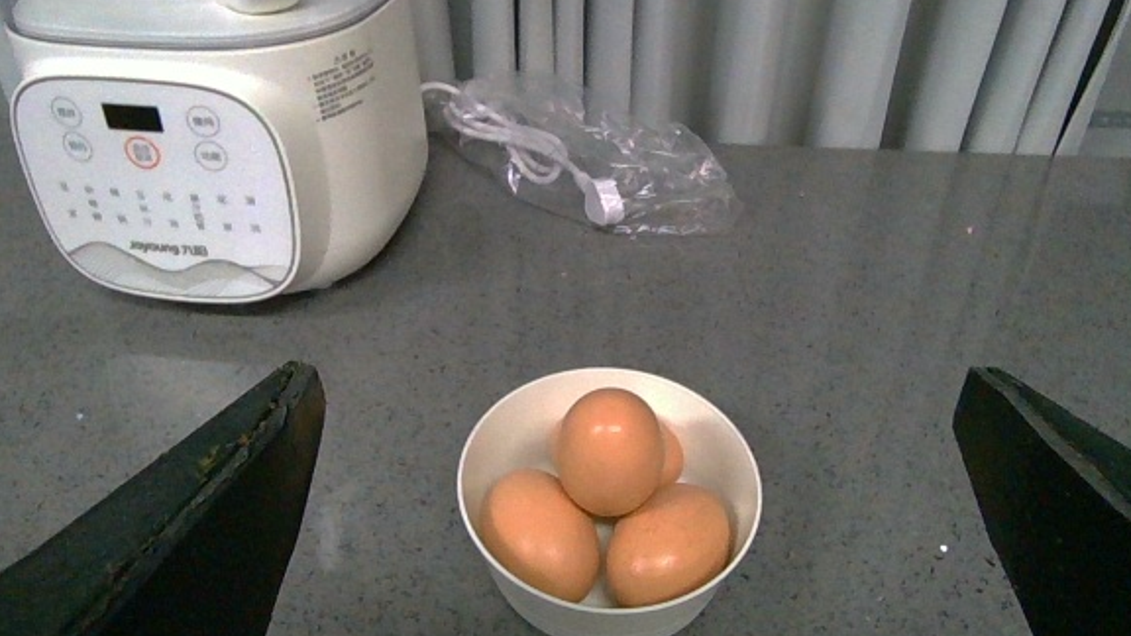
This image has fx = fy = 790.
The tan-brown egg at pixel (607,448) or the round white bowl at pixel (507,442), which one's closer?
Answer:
tan-brown egg
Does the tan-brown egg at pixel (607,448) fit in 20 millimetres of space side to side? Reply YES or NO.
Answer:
NO
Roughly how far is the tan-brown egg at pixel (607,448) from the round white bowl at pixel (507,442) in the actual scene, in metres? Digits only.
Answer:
0.07
